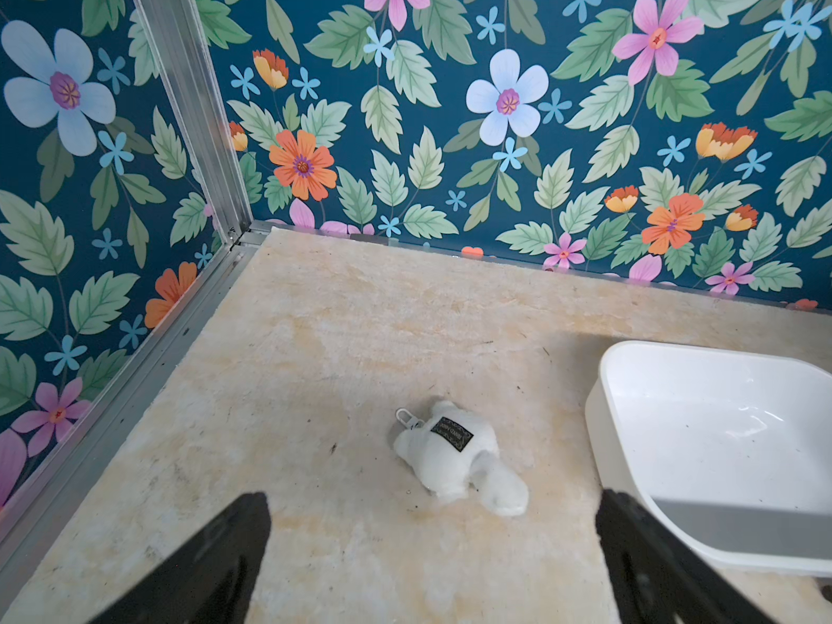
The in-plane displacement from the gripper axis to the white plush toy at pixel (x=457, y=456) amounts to 1.0 centimetres to the right and 11.7 centimetres down.
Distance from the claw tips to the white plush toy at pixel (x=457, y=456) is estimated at 16.9 centimetres.
